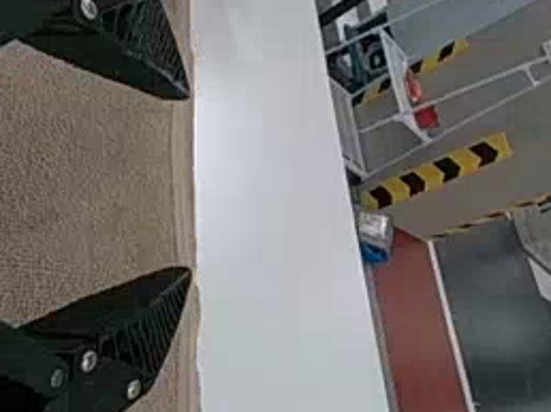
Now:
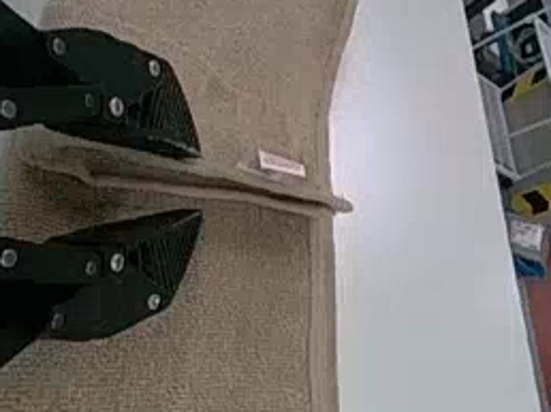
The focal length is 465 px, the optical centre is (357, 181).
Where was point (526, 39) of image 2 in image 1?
[374, 52]
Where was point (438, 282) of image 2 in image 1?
[280, 150]
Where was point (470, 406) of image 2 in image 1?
[304, 240]
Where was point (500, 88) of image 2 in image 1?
[351, 94]
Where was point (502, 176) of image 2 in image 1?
[352, 173]
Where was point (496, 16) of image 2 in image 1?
[348, 28]
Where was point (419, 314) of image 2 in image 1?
[263, 165]
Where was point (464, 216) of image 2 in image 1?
[303, 114]
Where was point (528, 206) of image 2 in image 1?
[375, 201]
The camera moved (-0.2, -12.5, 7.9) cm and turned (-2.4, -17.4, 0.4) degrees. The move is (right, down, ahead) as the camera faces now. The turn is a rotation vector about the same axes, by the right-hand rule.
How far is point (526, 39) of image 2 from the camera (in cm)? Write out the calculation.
Same point in image 1: (374, 52)
Lens distortion: small
Corrected for the turn = (374, 52) rotated by (2.4, 17.4, -0.4) degrees = (522, 21)
Disparity in y = 21 - 39 = -18 px
Pixels from centre = 21 - 181 = -160 px
Depth = (focal length × move down - pixels from centre × move ahead) / disparity = (465 × (-12.5) - (-160) × 7.9) / (-18) = (-5812.5 - (-1264)) / (-18) = -4548.5 / (-18) = 252.7 cm
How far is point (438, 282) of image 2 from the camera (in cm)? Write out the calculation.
Same point in image 1: (280, 150)
Lens distortion: small
Corrected for the turn = (280, 150) rotated by (2.4, 17.4, -0.4) degrees = (422, 130)
Disparity in y = 130 - 282 = -152 px
Pixels from centre = 130 - 181 = -51 px
Depth = (focal length × move down - pixels from centre × move ahead) / disparity = (465 × (-12.5) - (-51) × 7.9) / (-152) = (-5812.5 - (-402.9)) / (-152) = -5409.6 / (-152) = 35.6 cm
